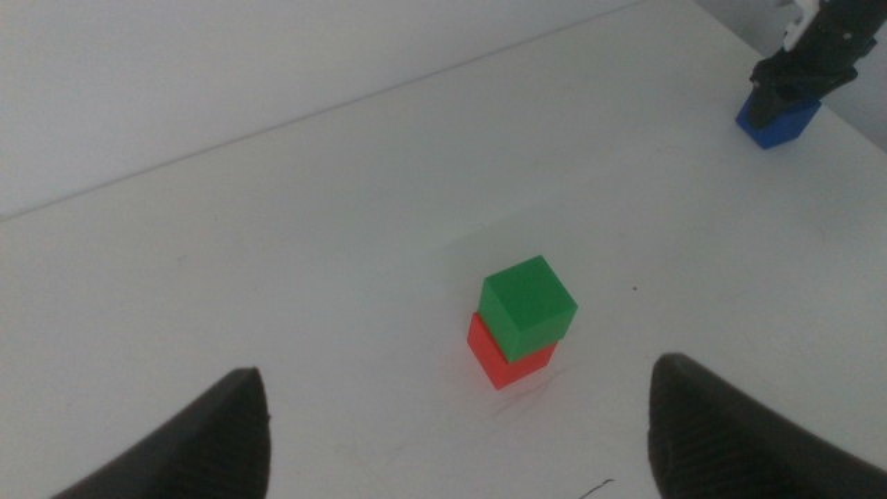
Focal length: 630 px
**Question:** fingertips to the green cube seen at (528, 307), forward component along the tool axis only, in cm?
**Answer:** 29 cm.

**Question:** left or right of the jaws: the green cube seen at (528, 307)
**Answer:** Right.

